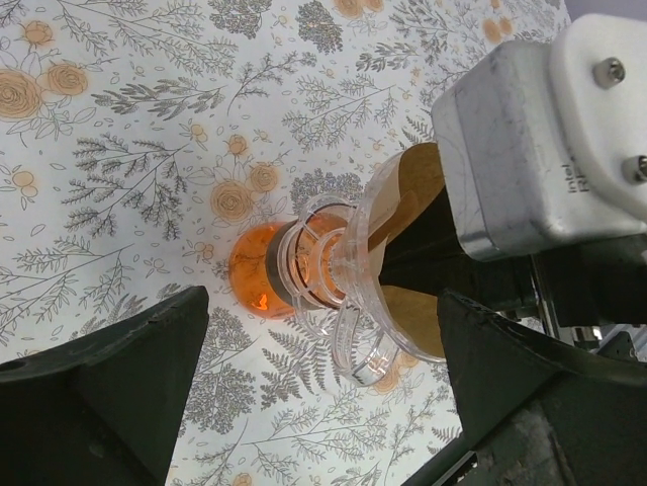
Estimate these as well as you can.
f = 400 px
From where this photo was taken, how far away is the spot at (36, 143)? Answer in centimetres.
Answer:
Depth: 29.7 cm.
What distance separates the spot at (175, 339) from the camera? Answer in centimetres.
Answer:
11.7 cm from the camera.
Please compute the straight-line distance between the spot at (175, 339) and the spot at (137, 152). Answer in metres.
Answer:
~0.265 m
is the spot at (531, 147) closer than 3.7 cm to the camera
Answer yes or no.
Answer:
No.
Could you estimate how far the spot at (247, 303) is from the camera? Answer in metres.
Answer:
0.350 m.
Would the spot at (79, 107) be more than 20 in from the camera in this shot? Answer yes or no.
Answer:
No.
